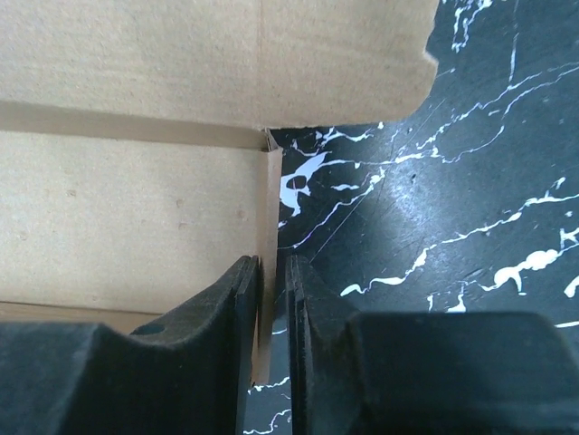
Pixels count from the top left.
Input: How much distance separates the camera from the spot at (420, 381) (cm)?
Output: 3.2 centimeters or so.
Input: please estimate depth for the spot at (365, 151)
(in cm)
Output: Around 16.2 centimeters.
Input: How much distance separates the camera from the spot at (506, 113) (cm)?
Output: I'd say 15.0 centimeters.
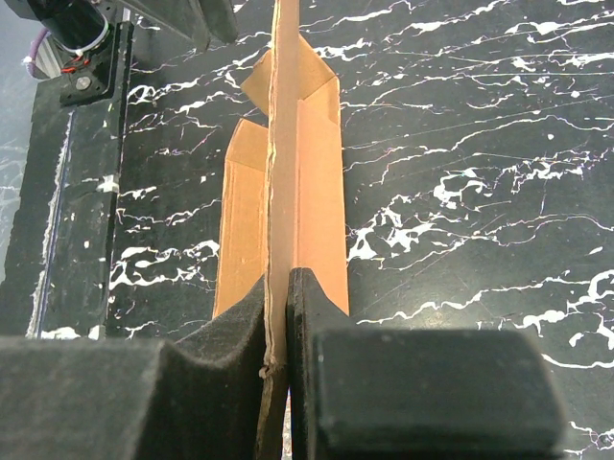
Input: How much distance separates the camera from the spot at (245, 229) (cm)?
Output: 33.4 centimeters or so.
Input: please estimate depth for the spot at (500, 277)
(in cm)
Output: Around 28.5 centimeters.
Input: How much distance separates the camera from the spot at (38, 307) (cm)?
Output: I'd say 36.2 centimeters.
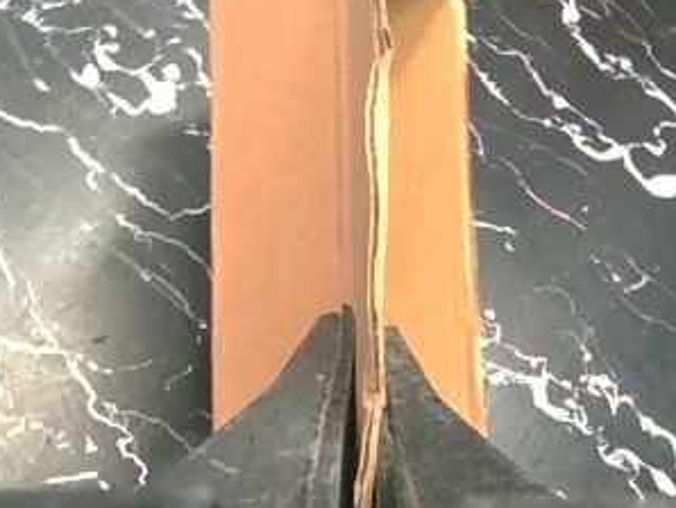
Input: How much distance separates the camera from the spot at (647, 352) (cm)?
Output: 41.5 centimeters or so.
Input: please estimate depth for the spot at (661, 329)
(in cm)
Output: Around 42.2 centimeters.
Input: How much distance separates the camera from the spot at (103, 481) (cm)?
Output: I'd say 32.4 centimeters.
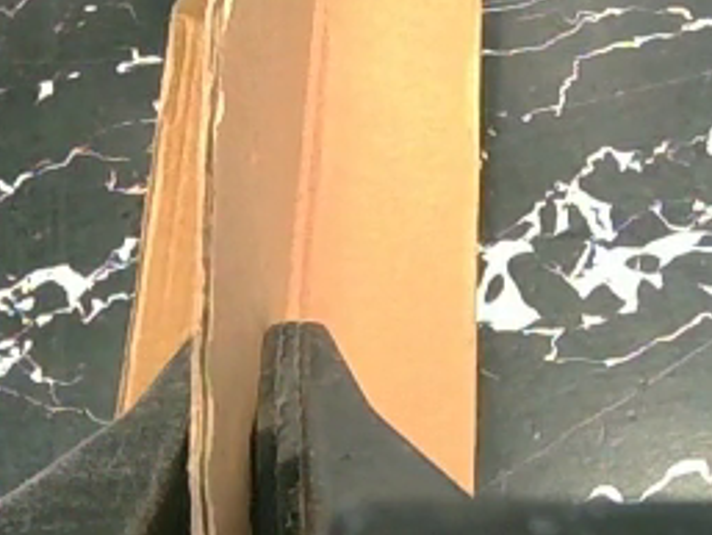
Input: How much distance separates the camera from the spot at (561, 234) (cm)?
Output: 32.3 centimeters or so.
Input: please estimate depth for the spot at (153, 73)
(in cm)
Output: Around 36.8 centimeters.
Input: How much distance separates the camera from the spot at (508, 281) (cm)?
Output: I'd say 32.1 centimeters.
